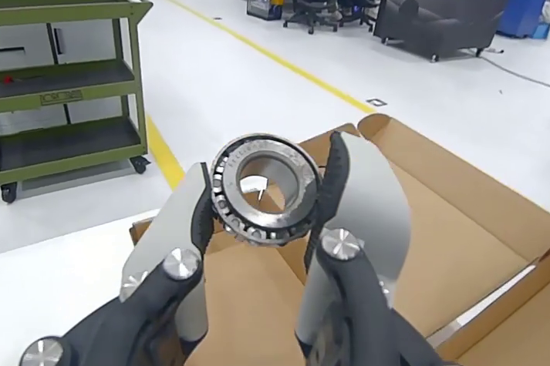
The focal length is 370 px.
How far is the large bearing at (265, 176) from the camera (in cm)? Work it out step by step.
Real span ≈ 3.6 cm
Edges: (265, 134), (265, 244)
Span in the image = 244 - 134 = 110 px
Depth = focal length · real span / span in the image = 370 · 3.6 / 110 = 12.1 cm
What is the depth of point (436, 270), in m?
0.446
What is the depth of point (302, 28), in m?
4.109
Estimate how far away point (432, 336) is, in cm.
37.5
